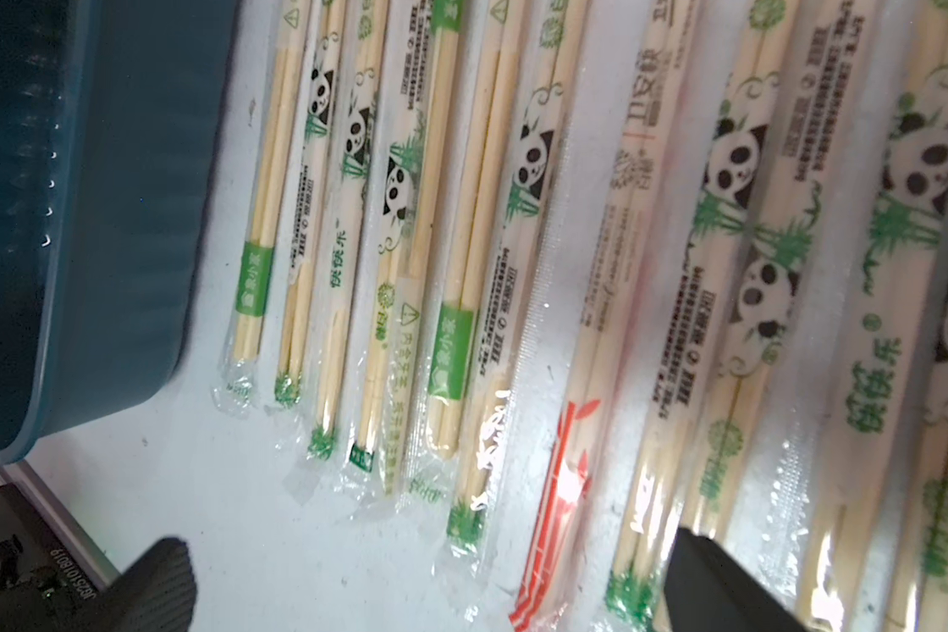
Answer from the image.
[request] The paired disposable chopsticks at (531, 159): left or right of the hand?
[reply] right
[request] Based on the wrist camera, what up or down move of the end effector aligns it with the paired disposable chopsticks at (531, 159), in cm? Just the number. Positive means down.
[reply] -3.5
[request] Forward gap along the gripper's pointing direction between gripper tips and the paired disposable chopsticks at (531, 159), in cm? Just the number.
[reply] 9.5
